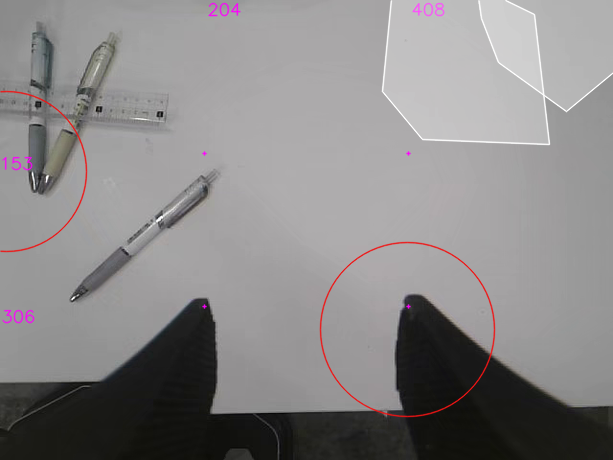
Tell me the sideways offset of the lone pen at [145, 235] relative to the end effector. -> 12 cm left.
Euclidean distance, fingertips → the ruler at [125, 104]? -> 33 cm.
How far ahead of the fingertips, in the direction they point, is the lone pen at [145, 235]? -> 24 cm.
